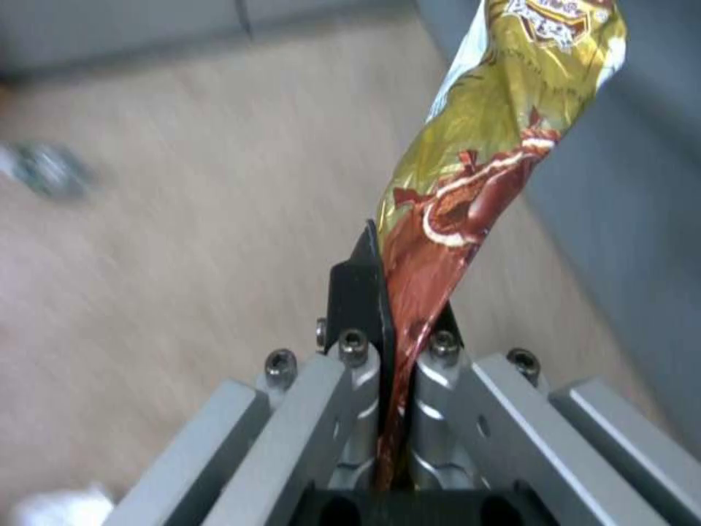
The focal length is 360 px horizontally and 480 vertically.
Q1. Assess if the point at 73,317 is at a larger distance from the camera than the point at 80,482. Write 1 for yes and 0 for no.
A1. 1

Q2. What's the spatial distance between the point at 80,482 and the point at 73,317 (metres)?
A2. About 0.159 m.

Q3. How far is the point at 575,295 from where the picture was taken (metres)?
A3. About 0.342 m.

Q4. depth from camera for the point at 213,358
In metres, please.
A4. About 0.343 m.

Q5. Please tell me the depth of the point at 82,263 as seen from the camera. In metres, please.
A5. About 0.438 m.

